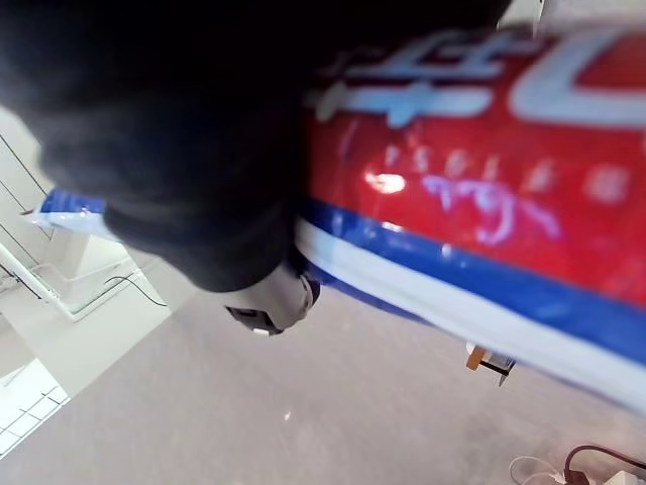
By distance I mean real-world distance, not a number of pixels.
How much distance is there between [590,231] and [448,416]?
0.835m

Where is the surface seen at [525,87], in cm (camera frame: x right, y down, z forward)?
(3.4, -2.6, 4.8)

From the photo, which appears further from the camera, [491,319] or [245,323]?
[245,323]

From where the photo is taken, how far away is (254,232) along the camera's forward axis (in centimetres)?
6.5

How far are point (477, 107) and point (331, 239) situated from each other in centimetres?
3.6

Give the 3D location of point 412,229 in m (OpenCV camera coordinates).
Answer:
(0.018, -0.004, 0.057)

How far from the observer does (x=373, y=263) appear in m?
0.063

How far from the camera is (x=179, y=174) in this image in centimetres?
5.1

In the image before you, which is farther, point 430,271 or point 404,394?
point 404,394

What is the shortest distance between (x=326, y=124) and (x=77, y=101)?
4.1cm

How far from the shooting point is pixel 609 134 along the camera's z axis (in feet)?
0.134

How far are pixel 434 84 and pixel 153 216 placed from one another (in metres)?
0.057

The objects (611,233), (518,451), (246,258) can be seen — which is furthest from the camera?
(518,451)

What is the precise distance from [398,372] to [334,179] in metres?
0.765

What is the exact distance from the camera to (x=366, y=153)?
0.191 ft

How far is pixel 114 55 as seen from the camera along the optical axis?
41 mm

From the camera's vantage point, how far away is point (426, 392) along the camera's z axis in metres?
0.716

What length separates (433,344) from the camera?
0.602 metres

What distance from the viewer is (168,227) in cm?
6.0

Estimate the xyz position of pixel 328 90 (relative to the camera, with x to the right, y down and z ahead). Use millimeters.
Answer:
(3, -32, 60)

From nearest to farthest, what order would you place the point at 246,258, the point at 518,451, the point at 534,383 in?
1. the point at 246,258
2. the point at 534,383
3. the point at 518,451

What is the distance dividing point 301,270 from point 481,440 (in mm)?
850

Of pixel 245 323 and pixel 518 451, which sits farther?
pixel 518 451
